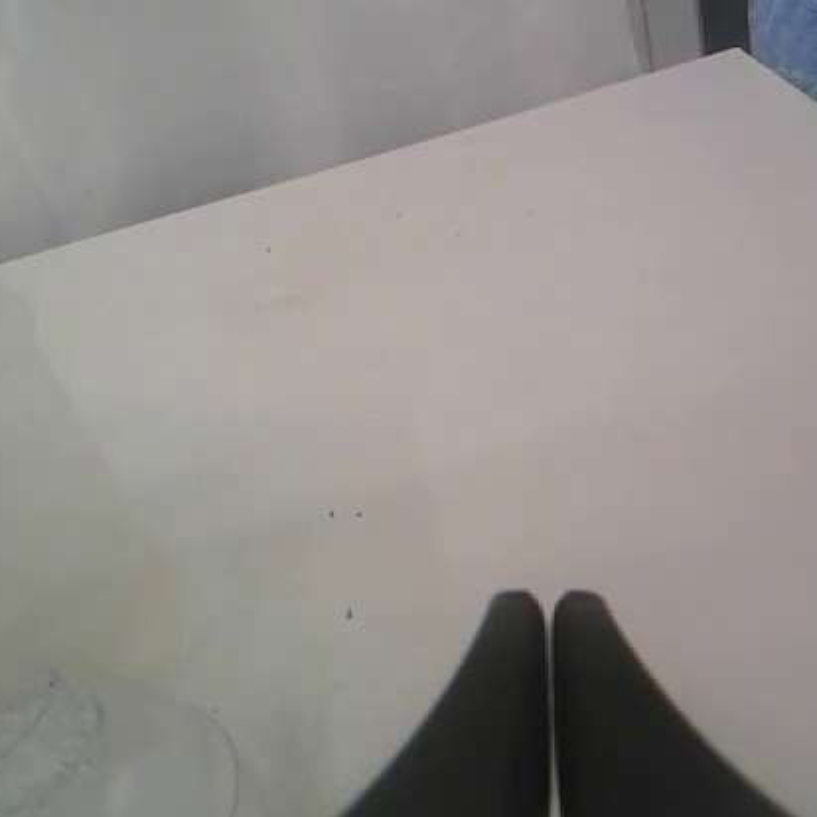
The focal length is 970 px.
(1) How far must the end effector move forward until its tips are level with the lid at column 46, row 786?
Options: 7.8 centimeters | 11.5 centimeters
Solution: 11.5 centimeters
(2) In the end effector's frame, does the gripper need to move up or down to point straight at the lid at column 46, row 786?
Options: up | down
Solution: down
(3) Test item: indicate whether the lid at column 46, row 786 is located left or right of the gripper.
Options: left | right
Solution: left
